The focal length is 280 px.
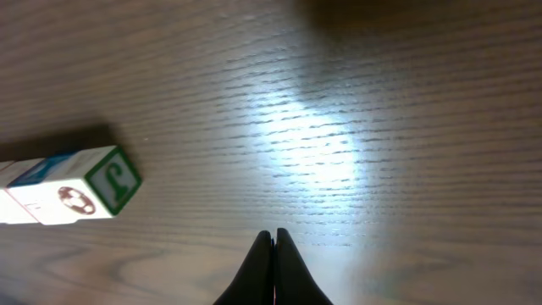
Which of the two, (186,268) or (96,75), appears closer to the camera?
(96,75)

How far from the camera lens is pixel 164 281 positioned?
0.801 ft

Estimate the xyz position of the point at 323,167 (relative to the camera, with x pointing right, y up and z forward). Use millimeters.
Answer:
(27, -8, 136)

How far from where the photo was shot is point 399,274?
0.564 feet

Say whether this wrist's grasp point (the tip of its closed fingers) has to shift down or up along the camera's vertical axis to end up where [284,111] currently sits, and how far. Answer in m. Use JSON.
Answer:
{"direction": "up", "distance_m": 0.053}

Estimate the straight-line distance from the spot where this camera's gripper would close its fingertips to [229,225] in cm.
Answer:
8.8

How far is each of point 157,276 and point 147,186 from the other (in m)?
0.12

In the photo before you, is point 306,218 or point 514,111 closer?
point 514,111

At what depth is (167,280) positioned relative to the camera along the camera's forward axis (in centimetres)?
24.2

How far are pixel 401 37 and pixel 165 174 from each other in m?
0.14

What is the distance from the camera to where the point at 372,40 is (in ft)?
0.32

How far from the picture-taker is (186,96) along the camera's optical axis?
0.420 ft

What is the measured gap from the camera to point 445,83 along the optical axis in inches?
3.97

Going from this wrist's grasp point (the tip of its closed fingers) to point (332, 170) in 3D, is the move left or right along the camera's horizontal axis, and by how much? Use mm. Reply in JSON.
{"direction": "right", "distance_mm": 32}

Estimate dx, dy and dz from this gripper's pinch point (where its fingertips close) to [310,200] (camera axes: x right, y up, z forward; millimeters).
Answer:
(23, 8, 55)

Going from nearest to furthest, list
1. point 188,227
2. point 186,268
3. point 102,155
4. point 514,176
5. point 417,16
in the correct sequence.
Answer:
1. point 417,16
2. point 514,176
3. point 102,155
4. point 188,227
5. point 186,268

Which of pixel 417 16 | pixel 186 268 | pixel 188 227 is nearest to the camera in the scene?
pixel 417 16

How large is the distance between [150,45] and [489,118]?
14.1 cm

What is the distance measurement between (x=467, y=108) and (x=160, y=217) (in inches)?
7.22

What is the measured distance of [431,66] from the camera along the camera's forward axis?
9.9 cm

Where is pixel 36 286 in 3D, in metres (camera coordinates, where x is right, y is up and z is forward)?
(-0.272, -0.159, 0.320)

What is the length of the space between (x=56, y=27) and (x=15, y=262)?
0.30 m

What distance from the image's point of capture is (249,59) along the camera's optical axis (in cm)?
11.2

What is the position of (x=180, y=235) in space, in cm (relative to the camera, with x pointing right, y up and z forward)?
(-6.3, -6.1, 19.6)

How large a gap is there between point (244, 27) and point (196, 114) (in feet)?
0.16

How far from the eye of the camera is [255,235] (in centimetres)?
17.8

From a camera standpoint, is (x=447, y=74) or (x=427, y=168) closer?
(x=447, y=74)
